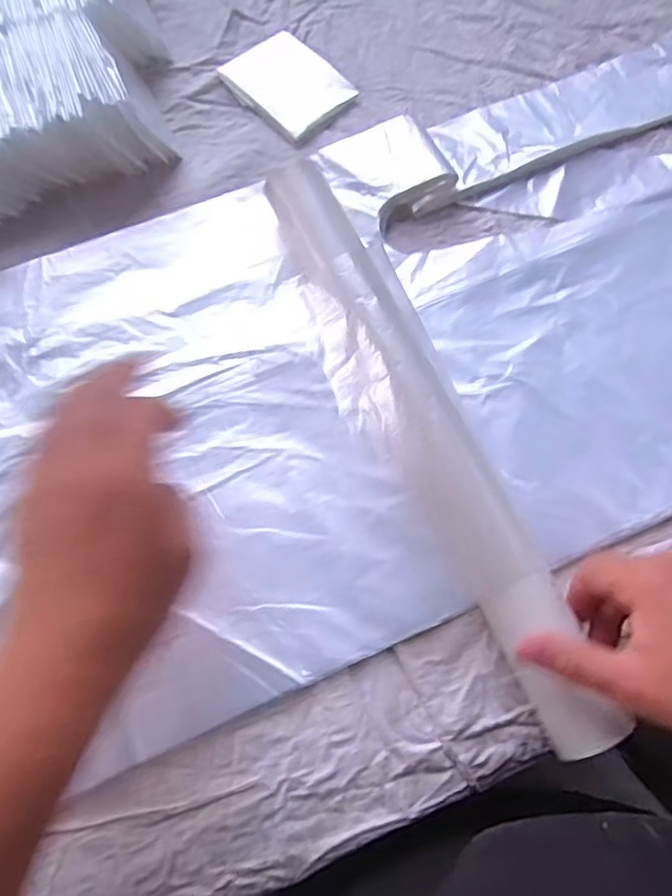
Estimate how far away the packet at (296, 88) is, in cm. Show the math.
Endpoints: (249, 48), (325, 124)
Physical size ≈ 7.8 cm
Size in the image = √((325 − 249)² + (124 − 48)²) = 107 px
Focal length ≈ 630 px
Distance = focal length × physical size ÷ size in the image = 630 × 7.8 ÷ 107 = 45.9 cm
